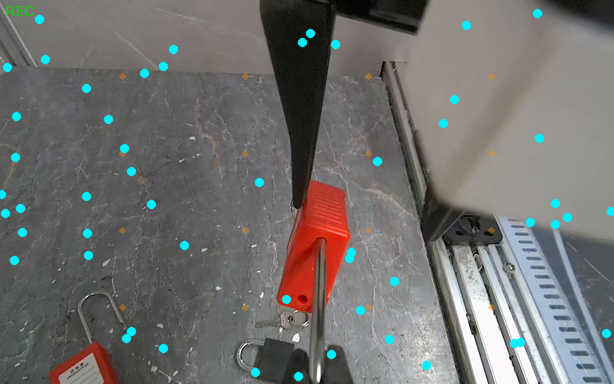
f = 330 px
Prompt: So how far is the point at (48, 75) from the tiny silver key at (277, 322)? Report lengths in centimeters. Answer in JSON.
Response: {"answer_cm": 62.0}

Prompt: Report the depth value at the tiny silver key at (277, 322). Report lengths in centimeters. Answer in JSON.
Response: {"answer_cm": 33.5}

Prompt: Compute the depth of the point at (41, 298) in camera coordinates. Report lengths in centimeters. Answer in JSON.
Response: {"answer_cm": 35.2}

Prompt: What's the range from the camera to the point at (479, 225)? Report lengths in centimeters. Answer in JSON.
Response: {"answer_cm": 40.0}

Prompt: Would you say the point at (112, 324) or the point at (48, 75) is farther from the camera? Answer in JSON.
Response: {"answer": "point at (48, 75)"}

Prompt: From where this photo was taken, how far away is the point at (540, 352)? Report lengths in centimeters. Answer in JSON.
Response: {"answer_cm": 31.9}

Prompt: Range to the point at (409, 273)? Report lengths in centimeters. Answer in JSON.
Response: {"answer_cm": 37.2}

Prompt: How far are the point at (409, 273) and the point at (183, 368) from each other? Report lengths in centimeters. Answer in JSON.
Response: {"answer_cm": 24.5}

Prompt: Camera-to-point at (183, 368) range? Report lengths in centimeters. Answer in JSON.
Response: {"answer_cm": 30.9}

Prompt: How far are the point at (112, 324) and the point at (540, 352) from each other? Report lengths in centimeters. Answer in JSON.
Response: {"answer_cm": 41.9}

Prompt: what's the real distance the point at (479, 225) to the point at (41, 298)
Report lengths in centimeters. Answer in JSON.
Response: {"answer_cm": 49.0}

